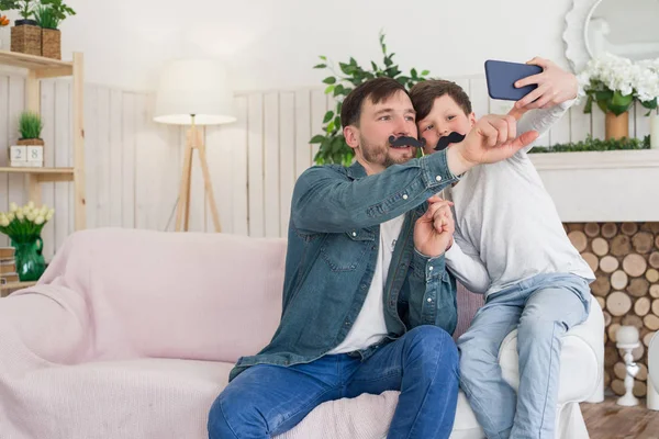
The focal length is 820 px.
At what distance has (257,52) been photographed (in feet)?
14.8

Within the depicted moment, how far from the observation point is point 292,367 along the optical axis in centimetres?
190

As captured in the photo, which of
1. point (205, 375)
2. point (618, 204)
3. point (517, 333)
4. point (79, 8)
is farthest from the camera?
point (79, 8)

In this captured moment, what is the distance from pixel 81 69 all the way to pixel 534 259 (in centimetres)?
246

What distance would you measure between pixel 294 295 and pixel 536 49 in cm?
230

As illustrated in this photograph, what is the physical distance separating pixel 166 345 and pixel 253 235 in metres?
2.03

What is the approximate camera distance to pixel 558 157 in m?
3.44

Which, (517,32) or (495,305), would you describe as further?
(517,32)

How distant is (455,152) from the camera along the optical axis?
1672 mm

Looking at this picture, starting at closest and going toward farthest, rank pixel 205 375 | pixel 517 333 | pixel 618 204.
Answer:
pixel 517 333 < pixel 205 375 < pixel 618 204

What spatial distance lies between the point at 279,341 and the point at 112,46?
2.78 metres

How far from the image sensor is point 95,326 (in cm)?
252

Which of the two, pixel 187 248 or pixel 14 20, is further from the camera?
pixel 14 20

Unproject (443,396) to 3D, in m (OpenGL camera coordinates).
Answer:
(0.24, -0.37, -1.73)

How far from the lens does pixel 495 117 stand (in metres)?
1.66

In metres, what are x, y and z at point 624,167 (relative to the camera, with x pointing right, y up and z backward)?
(1.21, 0.21, -3.36)

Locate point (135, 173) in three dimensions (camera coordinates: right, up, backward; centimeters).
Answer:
(-105, 25, -444)

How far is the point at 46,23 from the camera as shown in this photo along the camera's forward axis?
3.57 m

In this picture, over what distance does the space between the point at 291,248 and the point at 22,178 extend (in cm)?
223

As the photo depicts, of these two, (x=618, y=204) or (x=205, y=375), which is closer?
(x=205, y=375)

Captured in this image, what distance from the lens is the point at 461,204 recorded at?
2.11 m

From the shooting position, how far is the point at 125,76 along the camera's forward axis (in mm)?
4355

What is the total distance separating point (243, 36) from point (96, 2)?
80 centimetres
